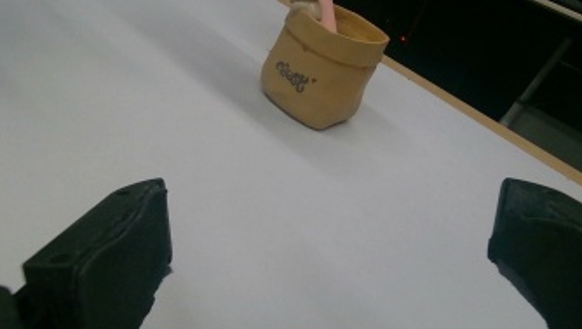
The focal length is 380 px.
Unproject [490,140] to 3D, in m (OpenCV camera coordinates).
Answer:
(0.207, -0.025, 0.387)

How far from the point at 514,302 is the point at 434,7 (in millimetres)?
1834

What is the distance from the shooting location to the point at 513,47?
148.5cm

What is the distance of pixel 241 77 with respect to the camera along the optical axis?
0.335m

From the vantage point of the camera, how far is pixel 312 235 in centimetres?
21.1

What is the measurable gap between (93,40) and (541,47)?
1592mm

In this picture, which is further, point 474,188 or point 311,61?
point 474,188

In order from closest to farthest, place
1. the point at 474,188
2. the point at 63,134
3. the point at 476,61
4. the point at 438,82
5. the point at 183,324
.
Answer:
the point at 183,324 → the point at 63,134 → the point at 474,188 → the point at 476,61 → the point at 438,82

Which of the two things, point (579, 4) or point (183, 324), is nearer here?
point (183, 324)

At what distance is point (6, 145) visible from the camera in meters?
0.199

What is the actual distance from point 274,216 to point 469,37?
1722mm

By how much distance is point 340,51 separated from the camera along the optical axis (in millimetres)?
262

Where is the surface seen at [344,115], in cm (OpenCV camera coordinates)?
(4.3, -3.9, 30.4)

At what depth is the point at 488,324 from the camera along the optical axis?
0.196 meters

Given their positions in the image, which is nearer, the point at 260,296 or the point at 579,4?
the point at 260,296

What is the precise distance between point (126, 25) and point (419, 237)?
1.014ft

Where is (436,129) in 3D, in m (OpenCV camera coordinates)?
(0.143, -0.034, 0.369)

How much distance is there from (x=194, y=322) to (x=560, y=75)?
168.8 centimetres

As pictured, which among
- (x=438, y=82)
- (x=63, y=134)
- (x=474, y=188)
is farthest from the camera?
(x=438, y=82)

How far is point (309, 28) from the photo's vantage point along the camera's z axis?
26.5 centimetres

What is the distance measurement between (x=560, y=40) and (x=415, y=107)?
1.336 meters

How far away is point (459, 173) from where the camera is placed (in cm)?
31.5

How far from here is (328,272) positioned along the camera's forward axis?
194 millimetres
